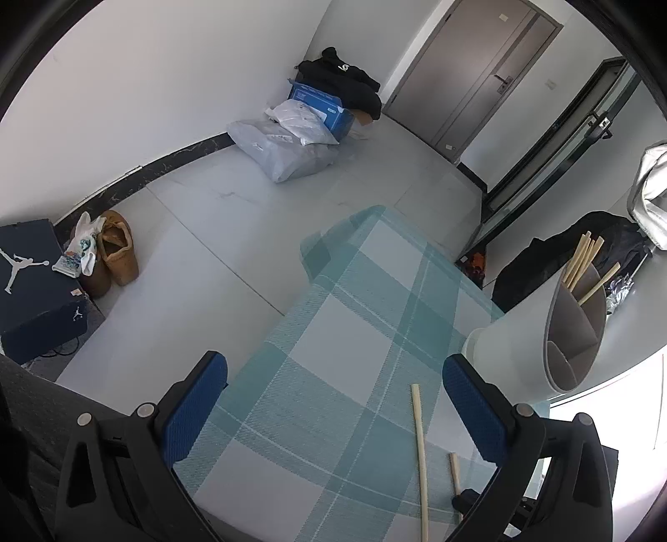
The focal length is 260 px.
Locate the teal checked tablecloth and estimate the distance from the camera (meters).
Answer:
(342, 334), 0.215 meters

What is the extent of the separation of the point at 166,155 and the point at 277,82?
0.56m

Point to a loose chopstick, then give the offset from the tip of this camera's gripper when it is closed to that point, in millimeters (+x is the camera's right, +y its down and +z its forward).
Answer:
(421, 455), offset (77, 114, 50)

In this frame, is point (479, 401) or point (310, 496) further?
point (310, 496)

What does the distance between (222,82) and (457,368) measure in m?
1.01

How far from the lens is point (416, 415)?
20.1 cm

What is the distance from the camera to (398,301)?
26.3cm

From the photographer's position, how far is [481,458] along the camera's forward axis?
0.20 metres

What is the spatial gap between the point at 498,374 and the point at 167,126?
39.44 inches

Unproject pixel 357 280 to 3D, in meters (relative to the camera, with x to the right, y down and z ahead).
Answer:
(0.024, -0.005, 0.253)

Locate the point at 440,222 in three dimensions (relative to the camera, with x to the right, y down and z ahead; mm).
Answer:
(580, -339, 1280)

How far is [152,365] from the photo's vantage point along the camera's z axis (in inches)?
18.08

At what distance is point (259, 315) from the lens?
63.5 cm

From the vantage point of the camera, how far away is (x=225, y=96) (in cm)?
69.5

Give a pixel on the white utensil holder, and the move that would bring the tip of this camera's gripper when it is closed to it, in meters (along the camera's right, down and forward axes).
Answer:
[521, 355], offset (0.167, 0.027, 0.047)

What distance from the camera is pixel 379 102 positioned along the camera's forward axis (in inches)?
44.71

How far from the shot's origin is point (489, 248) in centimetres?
117.2

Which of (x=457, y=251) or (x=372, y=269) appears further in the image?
(x=457, y=251)

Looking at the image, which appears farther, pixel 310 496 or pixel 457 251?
pixel 457 251

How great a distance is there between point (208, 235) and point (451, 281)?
2.142 feet
